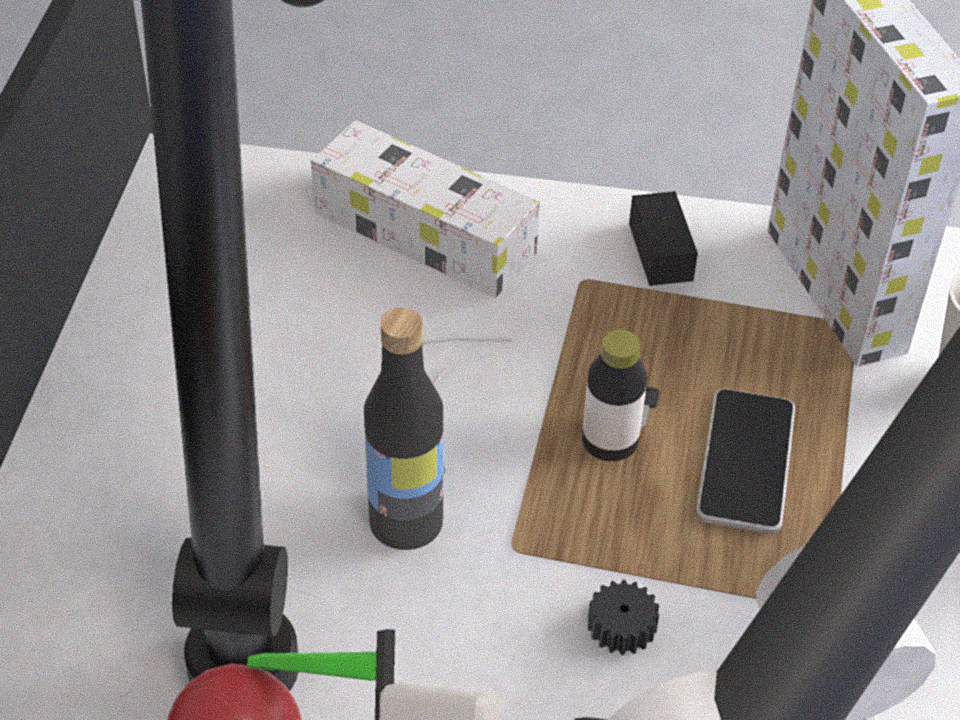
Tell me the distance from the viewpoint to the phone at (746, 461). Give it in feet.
About 4.6 feet
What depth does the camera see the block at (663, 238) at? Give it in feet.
About 5.1 feet
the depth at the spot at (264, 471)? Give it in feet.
About 4.6 feet
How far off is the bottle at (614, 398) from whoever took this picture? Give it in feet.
About 4.5 feet
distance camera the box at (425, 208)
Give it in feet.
About 5.0 feet
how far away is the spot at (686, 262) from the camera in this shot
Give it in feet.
About 5.1 feet
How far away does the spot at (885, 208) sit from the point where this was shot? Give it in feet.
About 4.5 feet
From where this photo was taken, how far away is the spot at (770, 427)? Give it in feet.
About 4.7 feet
